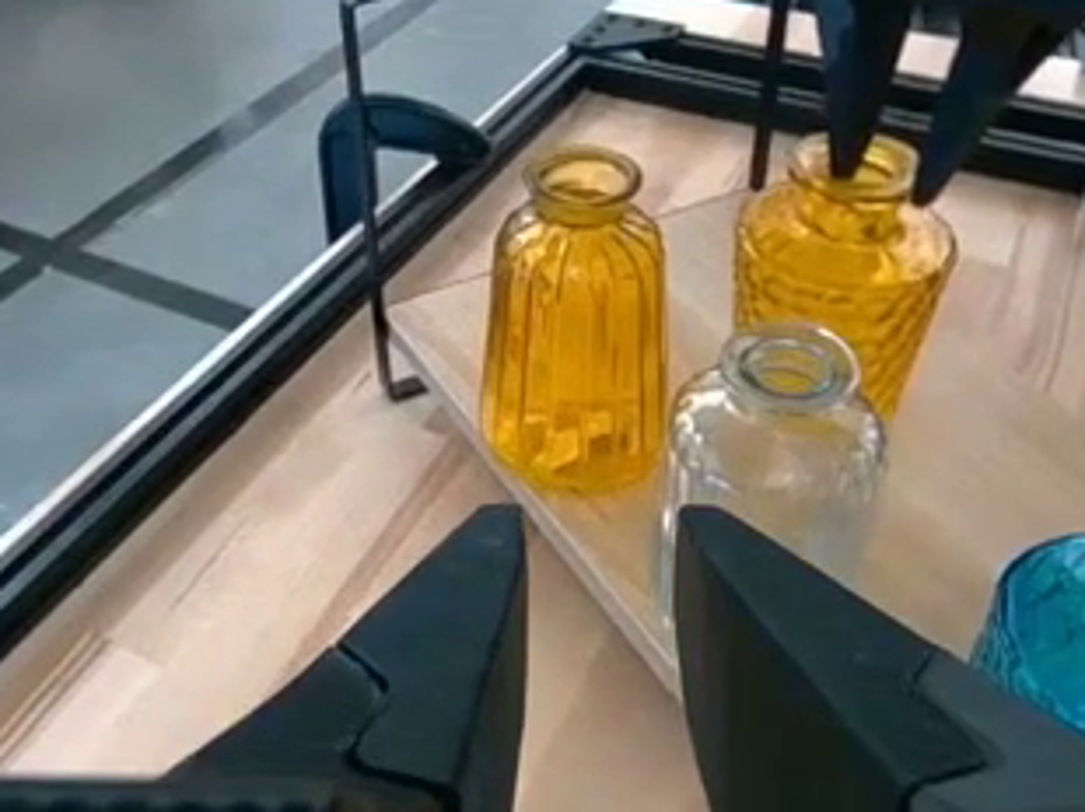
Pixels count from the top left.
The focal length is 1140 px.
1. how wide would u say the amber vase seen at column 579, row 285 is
approximately 5.6 centimetres
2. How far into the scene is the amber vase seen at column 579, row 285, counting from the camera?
approximately 35.3 centimetres
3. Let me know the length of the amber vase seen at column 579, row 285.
approximately 11.7 centimetres
